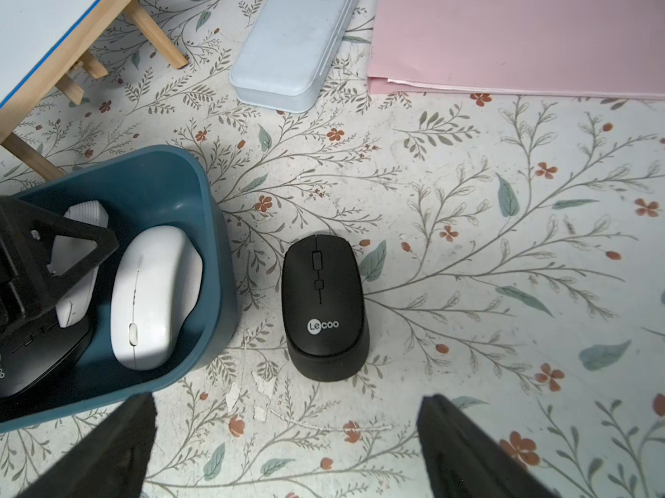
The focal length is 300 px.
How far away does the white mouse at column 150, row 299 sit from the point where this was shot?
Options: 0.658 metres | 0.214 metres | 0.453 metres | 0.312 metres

0.214 metres

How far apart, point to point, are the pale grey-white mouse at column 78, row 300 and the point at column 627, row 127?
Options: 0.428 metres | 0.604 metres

0.428 metres

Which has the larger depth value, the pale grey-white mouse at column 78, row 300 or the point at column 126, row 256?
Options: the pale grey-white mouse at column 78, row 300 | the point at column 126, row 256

the point at column 126, row 256

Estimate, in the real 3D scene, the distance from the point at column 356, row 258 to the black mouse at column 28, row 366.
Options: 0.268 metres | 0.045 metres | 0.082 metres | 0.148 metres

0.268 metres

